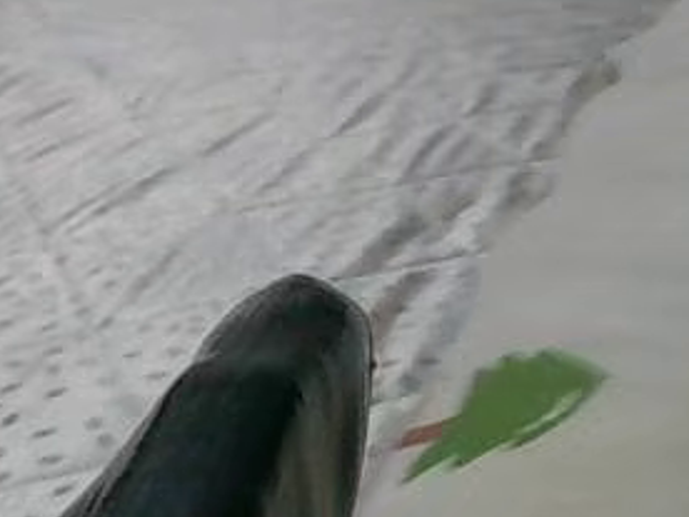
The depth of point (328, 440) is 3.3 inches.
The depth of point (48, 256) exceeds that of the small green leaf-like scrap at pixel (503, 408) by 13.5 inches.
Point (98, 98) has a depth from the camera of 31.8 inches.
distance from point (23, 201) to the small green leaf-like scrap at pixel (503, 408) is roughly 18.7 inches
